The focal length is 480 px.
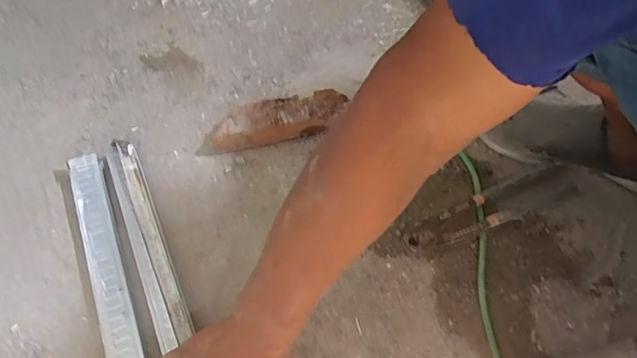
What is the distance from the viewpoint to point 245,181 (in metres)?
0.61

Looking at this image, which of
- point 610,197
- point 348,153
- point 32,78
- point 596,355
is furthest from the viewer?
point 32,78

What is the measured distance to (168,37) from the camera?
0.76m

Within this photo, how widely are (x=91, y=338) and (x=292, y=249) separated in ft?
0.94

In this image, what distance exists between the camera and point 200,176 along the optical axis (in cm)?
62.7

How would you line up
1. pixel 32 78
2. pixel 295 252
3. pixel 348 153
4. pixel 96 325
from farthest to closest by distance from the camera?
pixel 32 78, pixel 96 325, pixel 295 252, pixel 348 153

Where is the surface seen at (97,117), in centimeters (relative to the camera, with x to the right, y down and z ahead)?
(-30.8, -8.6, 67.6)

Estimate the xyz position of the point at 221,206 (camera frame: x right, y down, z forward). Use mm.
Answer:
(-119, 34, 595)

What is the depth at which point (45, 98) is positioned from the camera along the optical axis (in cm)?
68.6

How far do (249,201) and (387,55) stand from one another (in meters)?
0.32

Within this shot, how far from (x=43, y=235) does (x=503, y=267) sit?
541mm

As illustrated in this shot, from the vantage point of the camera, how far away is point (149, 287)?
52.1 centimetres

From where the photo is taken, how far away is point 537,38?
25.2 centimetres

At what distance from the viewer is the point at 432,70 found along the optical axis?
28.4cm

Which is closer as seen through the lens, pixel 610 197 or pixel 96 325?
pixel 96 325

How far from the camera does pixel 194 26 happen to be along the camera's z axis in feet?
2.56

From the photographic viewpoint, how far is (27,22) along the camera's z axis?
31.24 inches

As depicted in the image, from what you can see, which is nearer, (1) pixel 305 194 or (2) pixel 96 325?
(1) pixel 305 194

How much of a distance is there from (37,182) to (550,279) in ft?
2.08

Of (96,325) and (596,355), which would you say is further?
(96,325)

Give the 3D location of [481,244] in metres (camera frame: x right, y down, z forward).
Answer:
(0.190, 0.076, 0.563)

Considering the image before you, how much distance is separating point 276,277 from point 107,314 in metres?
0.24

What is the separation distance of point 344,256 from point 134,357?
0.865 feet
